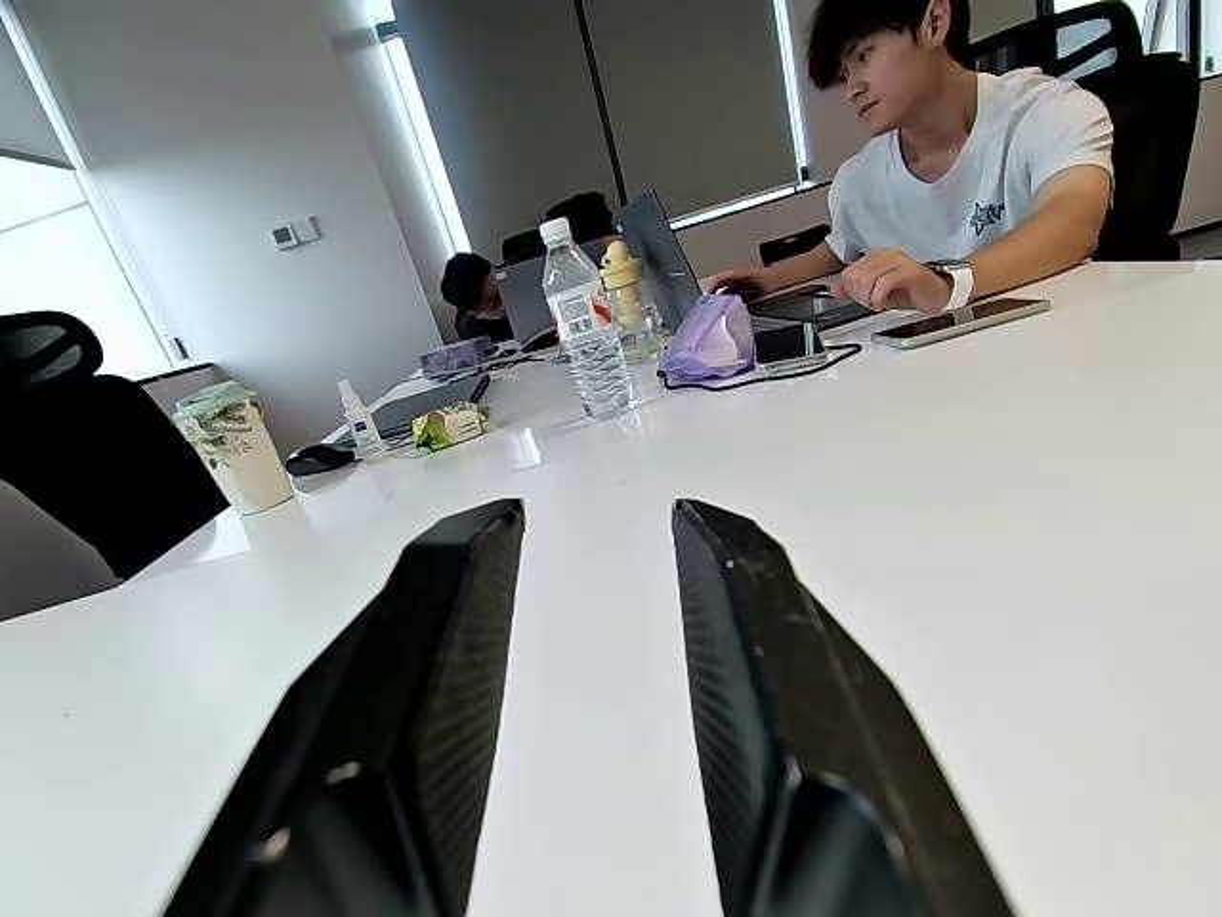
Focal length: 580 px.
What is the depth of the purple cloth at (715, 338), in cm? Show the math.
True size ≈ 11.2 cm
Endpoints: (669, 341), (753, 336)
Size in the image = √((753 - 669)² + (341 - 336)²) = 84 px
Depth = focal length · true size / size in the image = 580 · 11.2 / 84 = 77.3 cm
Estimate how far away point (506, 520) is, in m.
0.088
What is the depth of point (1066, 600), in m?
0.235
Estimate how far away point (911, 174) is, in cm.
98.9
